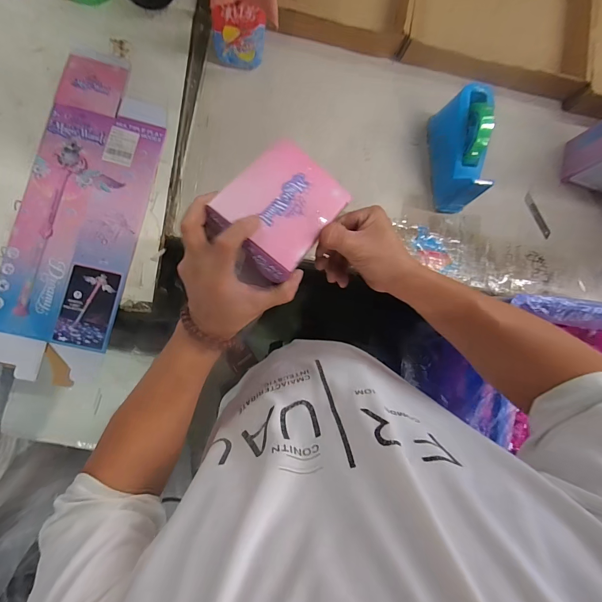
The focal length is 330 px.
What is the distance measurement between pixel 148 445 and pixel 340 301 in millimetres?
989

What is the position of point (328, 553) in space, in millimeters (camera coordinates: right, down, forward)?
(14, 135, 181)

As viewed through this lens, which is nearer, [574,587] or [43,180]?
[574,587]

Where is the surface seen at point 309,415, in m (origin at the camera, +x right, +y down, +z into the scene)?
(0.007, 0.103, 0.299)

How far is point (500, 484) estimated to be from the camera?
0.211 meters

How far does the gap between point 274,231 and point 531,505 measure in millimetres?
251

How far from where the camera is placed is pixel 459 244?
66.9 cm

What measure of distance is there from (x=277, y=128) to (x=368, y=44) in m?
0.250

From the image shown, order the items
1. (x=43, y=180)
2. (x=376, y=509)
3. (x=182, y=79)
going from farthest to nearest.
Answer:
1. (x=182, y=79)
2. (x=43, y=180)
3. (x=376, y=509)

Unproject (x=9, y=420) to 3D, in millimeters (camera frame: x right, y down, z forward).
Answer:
(-635, 259, 679)

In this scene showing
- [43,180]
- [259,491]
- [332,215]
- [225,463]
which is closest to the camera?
[259,491]

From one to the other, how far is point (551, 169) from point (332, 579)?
873mm

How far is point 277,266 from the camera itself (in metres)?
0.286

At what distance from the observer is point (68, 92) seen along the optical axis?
563mm

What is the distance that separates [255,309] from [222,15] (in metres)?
0.529

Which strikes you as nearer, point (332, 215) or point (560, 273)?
point (332, 215)

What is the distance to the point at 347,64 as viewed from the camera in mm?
635

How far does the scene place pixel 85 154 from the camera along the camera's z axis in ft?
1.825

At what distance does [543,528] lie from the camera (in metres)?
0.177

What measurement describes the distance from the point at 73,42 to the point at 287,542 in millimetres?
834

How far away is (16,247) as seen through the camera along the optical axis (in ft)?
1.735

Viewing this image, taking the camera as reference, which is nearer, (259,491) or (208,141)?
(259,491)

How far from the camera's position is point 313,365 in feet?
1.174
